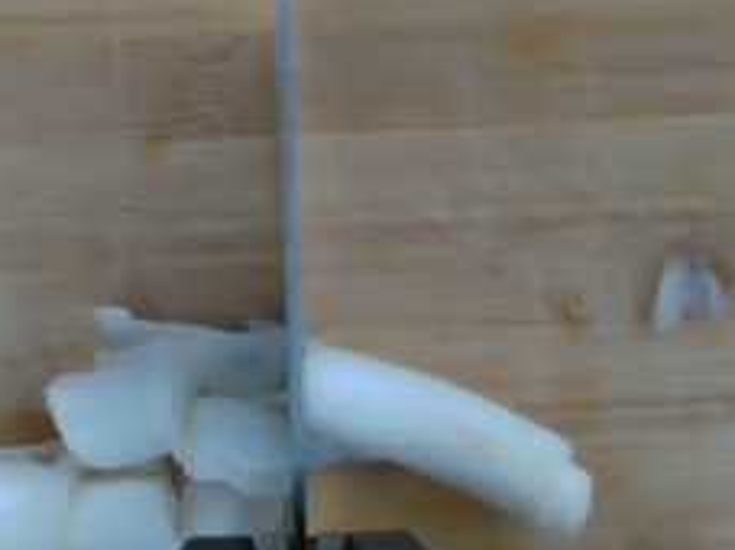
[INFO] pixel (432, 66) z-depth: 292 mm
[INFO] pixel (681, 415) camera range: 301 mm
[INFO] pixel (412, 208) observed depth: 295 mm
